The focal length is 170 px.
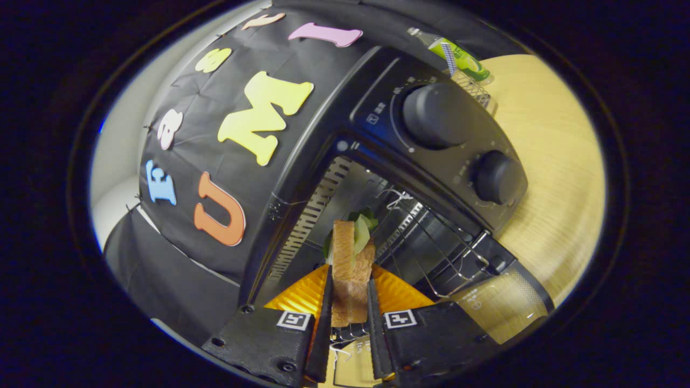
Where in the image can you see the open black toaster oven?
(388, 161)

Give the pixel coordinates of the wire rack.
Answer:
[431,253]

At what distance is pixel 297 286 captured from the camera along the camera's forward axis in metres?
0.098

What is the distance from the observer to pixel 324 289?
9.7 centimetres

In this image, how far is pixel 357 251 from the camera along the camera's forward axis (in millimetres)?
121

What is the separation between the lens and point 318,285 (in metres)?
0.103

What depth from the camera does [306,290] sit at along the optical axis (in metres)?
0.095

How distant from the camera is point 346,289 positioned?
4.11 inches
